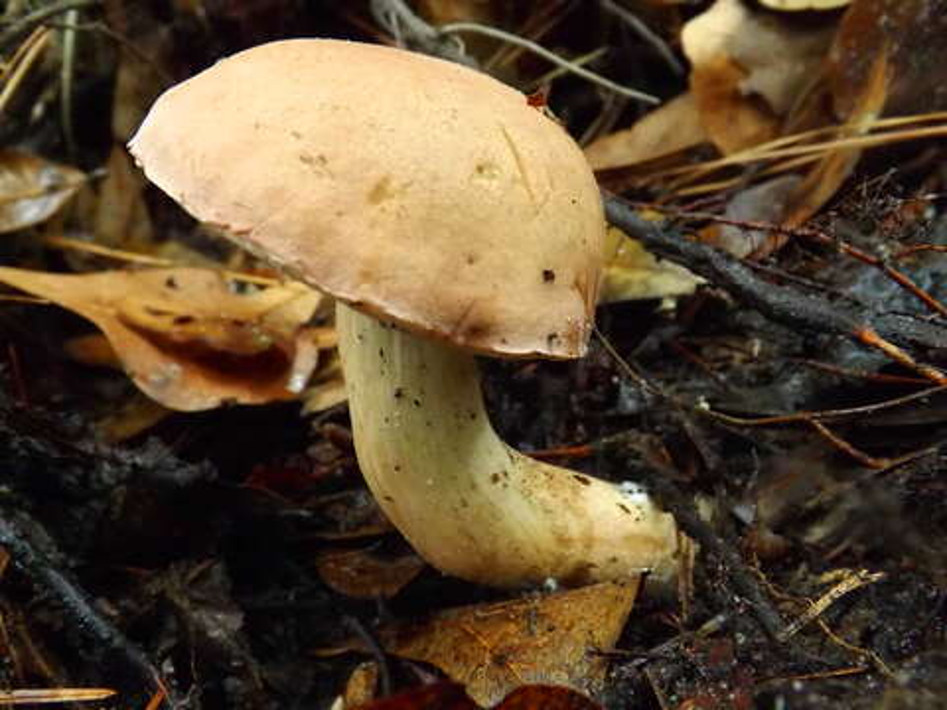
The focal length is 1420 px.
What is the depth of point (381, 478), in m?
0.229
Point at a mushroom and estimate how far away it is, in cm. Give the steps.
Location: (419, 281)
Endpoints: (273, 44), (600, 576)
Apparent span = sqrt((600 - 273)^2 + (576 - 44)^2) = 624 px
Physical span: about 8.8 cm
Distance = focal length * physical span / apparent span = 1420 * 8.8 / 624 = 20.0 cm
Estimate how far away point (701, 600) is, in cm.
24.0
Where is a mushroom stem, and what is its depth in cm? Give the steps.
Location: (480, 474)
Endpoints: (342, 359), (665, 576)
Apparent span = sqrt((665 - 342)^2 + (576 - 359)^2) = 389 px
Physical span: about 6.3 cm
Distance = focal length * physical span / apparent span = 1420 * 6.3 / 389 = 23.0 cm
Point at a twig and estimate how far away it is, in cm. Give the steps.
Location: (549, 58)
Endpoints: (440, 26), (659, 101)
Apparent span = sqrt((659 - 440)^2 + (101 - 26)^2) = 231 px
Physical span: about 4.7 cm
Distance = focal length * physical span / apparent span = 1420 * 4.7 / 231 = 28.9 cm
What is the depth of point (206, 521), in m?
0.255
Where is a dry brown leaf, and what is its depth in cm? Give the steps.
Location: (650, 137)
Endpoints: (588, 160), (699, 115)
Apparent span = sqrt((699 - 588)^2 + (160 - 115)^2) = 120 px
Physical span: about 2.6 cm
Distance = focal length * physical span / apparent span = 1420 * 2.6 / 120 = 30.8 cm
